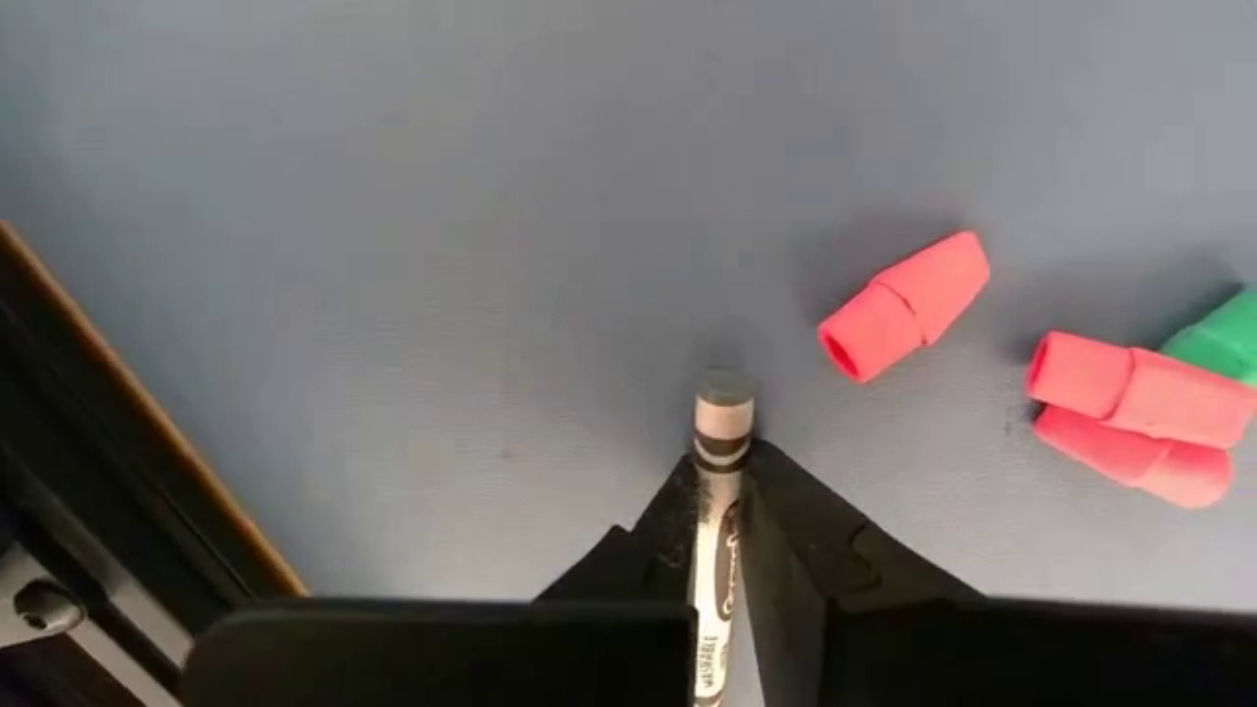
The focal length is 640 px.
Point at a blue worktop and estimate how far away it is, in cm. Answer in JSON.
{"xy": [433, 234], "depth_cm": 9.0}
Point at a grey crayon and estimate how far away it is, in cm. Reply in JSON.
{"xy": [719, 515], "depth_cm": 8.9}
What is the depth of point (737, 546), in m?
0.081
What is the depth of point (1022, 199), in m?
0.086
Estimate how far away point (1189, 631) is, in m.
0.034
